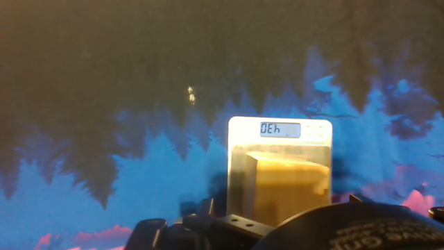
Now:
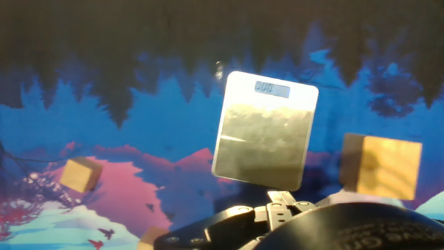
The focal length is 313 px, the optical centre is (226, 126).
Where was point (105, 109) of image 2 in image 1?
[85, 186]
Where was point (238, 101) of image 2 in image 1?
[243, 150]
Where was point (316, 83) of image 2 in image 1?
[326, 115]
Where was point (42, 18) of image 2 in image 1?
out of view
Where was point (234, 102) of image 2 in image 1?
[239, 151]
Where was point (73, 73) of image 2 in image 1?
[37, 150]
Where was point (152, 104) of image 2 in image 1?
[141, 170]
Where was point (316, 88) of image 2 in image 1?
[328, 121]
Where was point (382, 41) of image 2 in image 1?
[387, 58]
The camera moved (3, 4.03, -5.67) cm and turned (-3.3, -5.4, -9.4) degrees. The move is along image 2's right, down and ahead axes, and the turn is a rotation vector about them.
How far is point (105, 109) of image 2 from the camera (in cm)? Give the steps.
In image 1: (85, 186)
Lens distortion: small
Without the rotation = (85, 186) rotated by (3.3, 5.4, 9.4) degrees = (114, 145)
Parallax in y = 145 - 109 = 36 px
Pixels from centre = 145 - 126 = 19 px
Depth = (focal length * move down - pixels from centre * move ahead) / parallax = (313 * 4.03 - 19 * (-5.67)) / 36 = (1261.39 - (-107.73)) / 36 = 1369.12 / 36 = 38.0 cm
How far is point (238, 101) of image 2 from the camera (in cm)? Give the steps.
In image 1: (243, 150)
Lens distortion: small
Without the rotation = (243, 150) rotated by (3.3, 5.4, 9.4) degrees = (270, 137)
Parallax in y = 137 - 101 = 36 px
Pixels from centre = 137 - 126 = 11 px
Depth = (focal length * move down - pixels from centre * move ahead) / parallax = (313 * 4.03 - 11 * (-5.67)) / 36 = (1261.39 - (-62.37)) / 36 = 1323.76 / 36 = 36.8 cm
